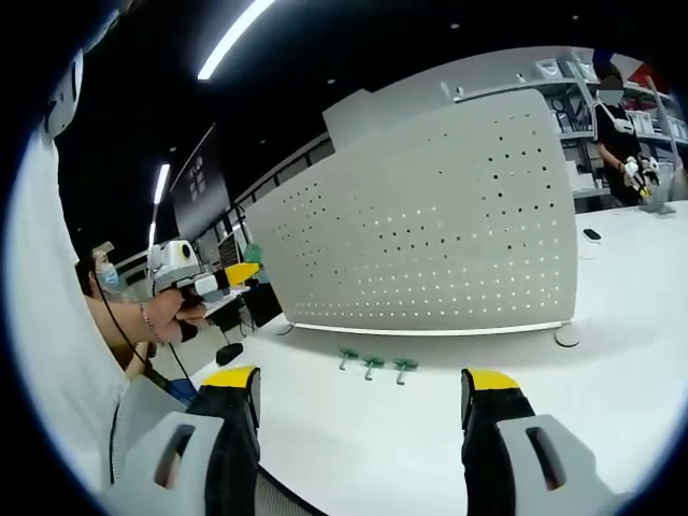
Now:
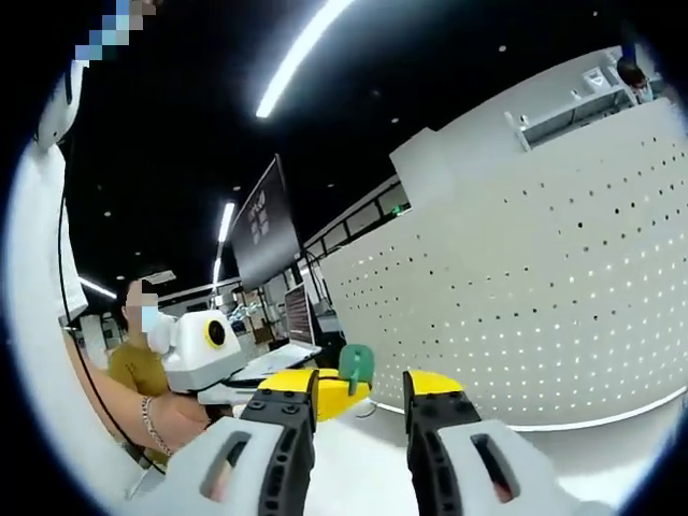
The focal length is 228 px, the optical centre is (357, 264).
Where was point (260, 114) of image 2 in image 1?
[202, 76]
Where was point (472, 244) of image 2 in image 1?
[337, 193]
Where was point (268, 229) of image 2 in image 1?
[204, 187]
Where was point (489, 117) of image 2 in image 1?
[427, 85]
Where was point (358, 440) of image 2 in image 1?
[279, 349]
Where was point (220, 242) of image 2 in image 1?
[156, 204]
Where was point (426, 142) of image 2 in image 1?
[360, 102]
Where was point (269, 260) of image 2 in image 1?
[203, 215]
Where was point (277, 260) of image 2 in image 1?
[211, 215]
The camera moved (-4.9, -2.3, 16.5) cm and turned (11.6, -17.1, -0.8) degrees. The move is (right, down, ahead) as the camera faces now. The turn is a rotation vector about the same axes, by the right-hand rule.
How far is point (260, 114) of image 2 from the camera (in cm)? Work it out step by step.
Same point in image 1: (202, 76)
Lens distortion: too large to triangulate
Depth ≈ 147.0 cm
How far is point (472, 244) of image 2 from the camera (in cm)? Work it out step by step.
Same point in image 1: (337, 193)
Lens distortion: too large to triangulate
Depth ≈ 24.8 cm
